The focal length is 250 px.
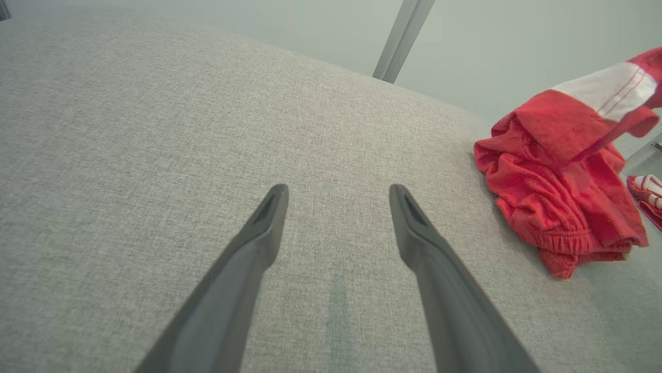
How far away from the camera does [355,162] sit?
0.213 metres

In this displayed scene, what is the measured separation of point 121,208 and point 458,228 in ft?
0.729

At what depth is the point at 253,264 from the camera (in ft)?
0.234

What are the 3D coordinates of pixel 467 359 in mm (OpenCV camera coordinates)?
(26, 37, 49)

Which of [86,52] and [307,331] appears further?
[86,52]

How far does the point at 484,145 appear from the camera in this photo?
0.821ft

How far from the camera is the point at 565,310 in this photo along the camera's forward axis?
0.177 metres

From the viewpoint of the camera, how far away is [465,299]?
0.057 metres

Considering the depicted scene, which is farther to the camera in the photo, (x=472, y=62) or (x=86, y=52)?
(x=472, y=62)

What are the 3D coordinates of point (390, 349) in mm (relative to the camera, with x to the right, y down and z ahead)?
(29, 91, 129)

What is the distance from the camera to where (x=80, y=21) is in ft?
0.859

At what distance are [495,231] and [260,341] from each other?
19.2 centimetres

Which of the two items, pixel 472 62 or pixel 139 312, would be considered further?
pixel 472 62

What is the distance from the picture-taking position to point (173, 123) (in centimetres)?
18.3

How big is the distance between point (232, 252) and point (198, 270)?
7.1 cm

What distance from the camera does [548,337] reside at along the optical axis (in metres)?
0.159

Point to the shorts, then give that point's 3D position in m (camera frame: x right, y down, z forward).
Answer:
(558, 197), at (0.168, 0.017, 0.186)

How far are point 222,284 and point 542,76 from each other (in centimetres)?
94.2

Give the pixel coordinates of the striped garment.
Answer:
(646, 188)
